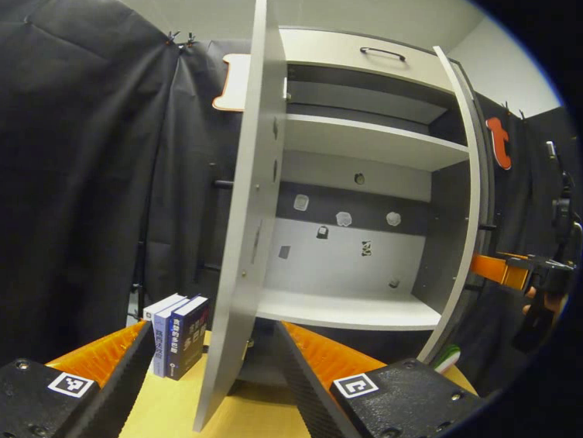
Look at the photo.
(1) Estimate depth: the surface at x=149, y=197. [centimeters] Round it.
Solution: 72 cm, roughly.
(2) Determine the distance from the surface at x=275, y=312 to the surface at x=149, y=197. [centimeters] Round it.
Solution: They're about 59 cm apart.
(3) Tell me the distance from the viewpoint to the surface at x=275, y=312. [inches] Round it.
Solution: The surface at x=275, y=312 sits about 18 in away.
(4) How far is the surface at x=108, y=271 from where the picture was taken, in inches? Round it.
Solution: Maybe 23 in.
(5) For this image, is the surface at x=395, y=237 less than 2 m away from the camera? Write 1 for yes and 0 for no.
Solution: 1
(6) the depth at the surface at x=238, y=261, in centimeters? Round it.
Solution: Roughly 21 cm from the viewpoint.
